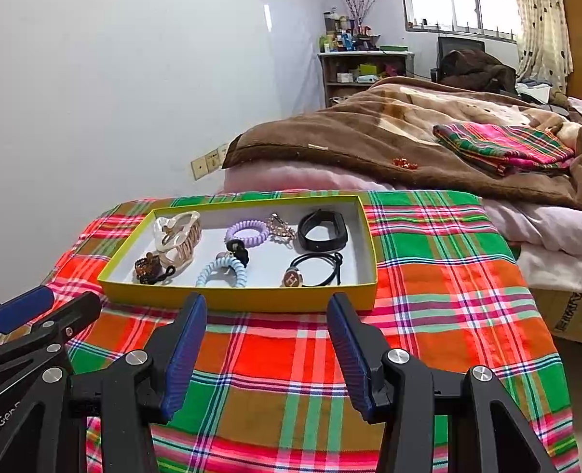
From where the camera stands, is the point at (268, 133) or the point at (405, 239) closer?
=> The point at (405, 239).
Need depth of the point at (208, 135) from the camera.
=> 130.7 cm.
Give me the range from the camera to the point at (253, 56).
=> 144.2 cm.
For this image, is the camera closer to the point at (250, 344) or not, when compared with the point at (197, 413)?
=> No.
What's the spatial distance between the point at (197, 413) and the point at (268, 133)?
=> 57.4 cm.
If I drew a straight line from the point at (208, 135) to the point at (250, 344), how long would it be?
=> 126.5 cm.
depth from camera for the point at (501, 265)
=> 26.4 cm.
